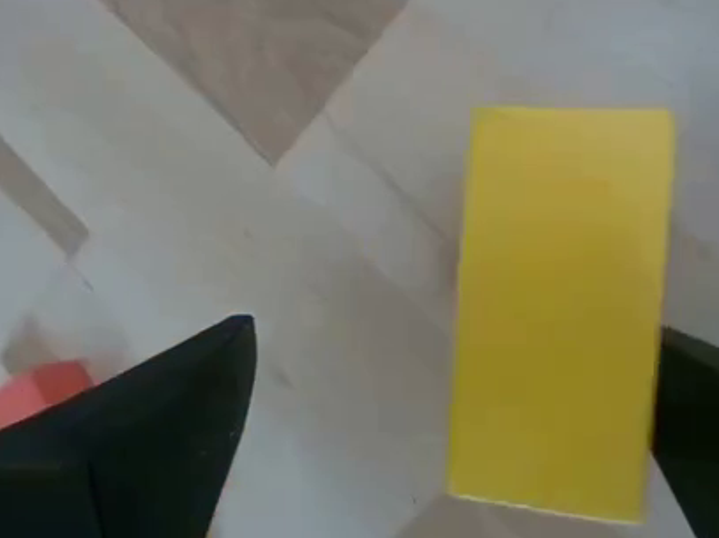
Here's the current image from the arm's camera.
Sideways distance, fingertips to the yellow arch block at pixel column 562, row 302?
Right 14 mm.
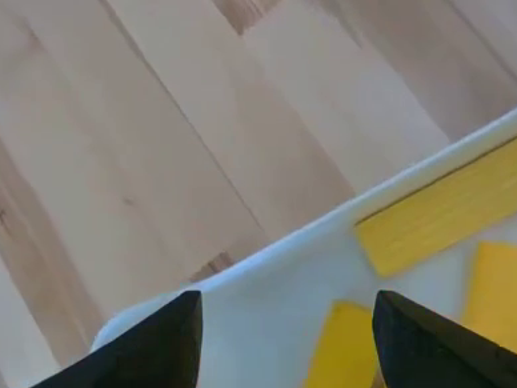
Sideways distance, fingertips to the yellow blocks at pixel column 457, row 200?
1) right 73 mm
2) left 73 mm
1)
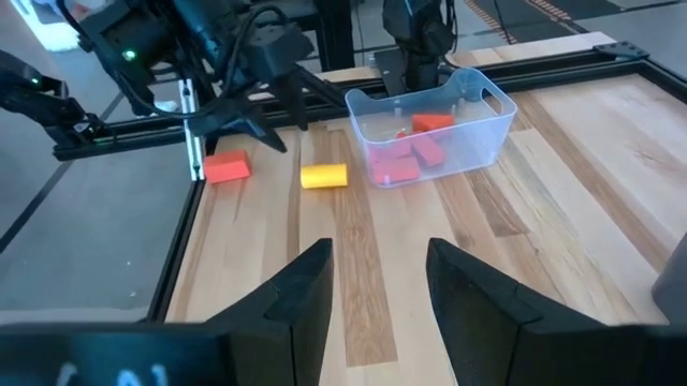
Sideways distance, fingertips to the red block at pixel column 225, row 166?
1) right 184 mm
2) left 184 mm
2)
